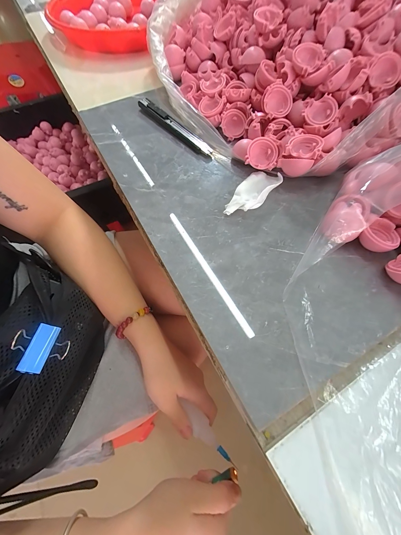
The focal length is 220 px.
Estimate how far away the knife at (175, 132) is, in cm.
26.3
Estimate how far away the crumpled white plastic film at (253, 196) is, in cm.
21.2
